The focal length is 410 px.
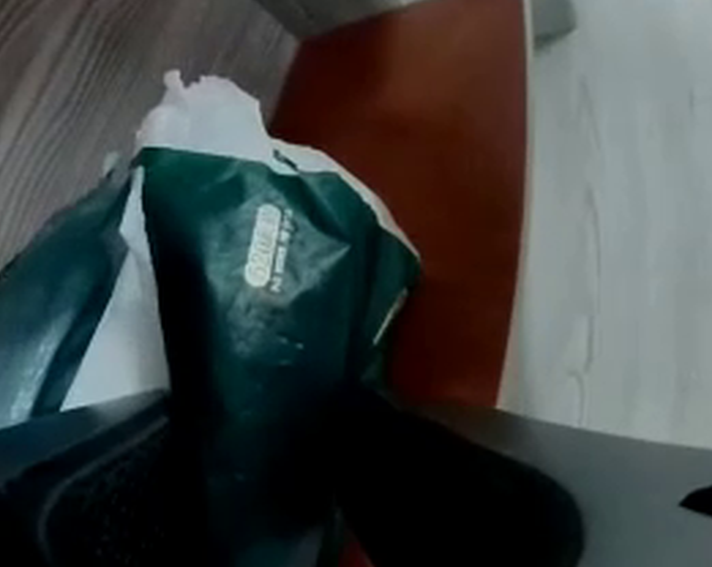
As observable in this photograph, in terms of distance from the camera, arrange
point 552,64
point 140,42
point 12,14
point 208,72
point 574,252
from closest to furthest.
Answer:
point 12,14 < point 140,42 < point 208,72 < point 574,252 < point 552,64

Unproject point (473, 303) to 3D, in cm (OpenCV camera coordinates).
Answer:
(3.5, 0.7, 12.7)

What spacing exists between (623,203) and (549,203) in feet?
0.262

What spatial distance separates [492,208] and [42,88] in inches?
6.41

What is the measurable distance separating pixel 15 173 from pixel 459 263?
153mm

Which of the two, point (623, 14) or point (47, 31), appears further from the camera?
point (623, 14)

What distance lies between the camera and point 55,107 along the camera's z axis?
0.374 ft

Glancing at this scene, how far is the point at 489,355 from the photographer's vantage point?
12.0 centimetres

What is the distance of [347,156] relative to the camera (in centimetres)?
16.8

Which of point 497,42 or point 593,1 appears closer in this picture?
point 497,42

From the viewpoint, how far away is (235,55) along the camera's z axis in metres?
0.181

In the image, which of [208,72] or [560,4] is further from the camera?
[560,4]

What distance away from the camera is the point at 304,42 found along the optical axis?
0.211 m

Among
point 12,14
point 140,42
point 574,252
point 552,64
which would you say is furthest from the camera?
point 552,64

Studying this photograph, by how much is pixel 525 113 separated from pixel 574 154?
391mm

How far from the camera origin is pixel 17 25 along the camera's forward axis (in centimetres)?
9.4

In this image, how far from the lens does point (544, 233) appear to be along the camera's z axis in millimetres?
458

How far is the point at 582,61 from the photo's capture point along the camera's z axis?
475 millimetres

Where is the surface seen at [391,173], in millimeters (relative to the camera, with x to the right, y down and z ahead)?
(14, -41, 154)

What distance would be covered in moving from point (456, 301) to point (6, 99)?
0.165m

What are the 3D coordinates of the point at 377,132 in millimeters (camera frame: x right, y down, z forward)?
(11, -62, 164)

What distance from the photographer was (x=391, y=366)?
13.2 cm

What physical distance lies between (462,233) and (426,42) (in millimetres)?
94
